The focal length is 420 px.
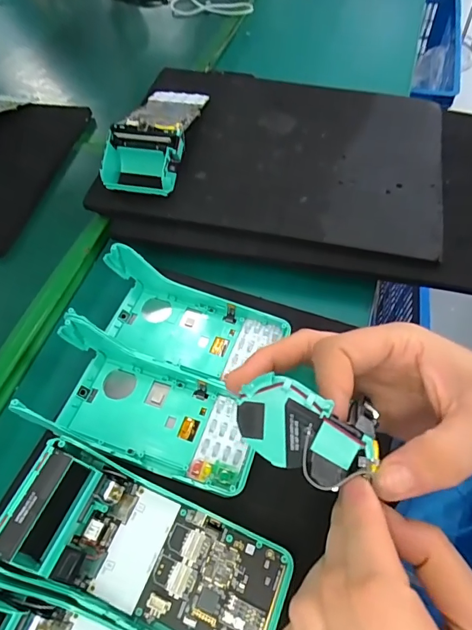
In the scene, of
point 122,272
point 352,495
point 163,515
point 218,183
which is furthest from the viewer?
point 218,183

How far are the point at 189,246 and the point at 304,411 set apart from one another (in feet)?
0.83

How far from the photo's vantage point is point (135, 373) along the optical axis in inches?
13.61

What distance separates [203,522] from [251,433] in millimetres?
126

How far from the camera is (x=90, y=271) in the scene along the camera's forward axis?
415mm

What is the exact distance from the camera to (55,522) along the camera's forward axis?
27.6 centimetres

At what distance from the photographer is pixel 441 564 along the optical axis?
166mm

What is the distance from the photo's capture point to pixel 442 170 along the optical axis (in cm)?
43.8

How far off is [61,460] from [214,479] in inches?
4.05

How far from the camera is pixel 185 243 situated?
40.1cm

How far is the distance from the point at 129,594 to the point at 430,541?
0.19 metres

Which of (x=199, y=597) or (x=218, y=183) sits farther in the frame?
(x=218, y=183)

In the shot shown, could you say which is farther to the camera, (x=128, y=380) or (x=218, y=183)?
(x=218, y=183)

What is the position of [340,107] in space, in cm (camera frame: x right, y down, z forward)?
(12.4, -24.5, 49.1)

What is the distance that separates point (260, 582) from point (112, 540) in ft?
0.33

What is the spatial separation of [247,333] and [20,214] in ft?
1.19

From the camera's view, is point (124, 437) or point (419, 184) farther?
point (419, 184)

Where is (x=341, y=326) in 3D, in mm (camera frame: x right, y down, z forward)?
(94, 10, 372)

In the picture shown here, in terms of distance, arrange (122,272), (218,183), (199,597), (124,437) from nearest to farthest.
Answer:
(199,597) → (124,437) → (122,272) → (218,183)

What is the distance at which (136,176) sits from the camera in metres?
0.43

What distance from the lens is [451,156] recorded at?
1.523ft

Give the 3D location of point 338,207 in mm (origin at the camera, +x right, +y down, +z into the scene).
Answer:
(98, -103, 400)

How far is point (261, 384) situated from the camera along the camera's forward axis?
7.41 inches
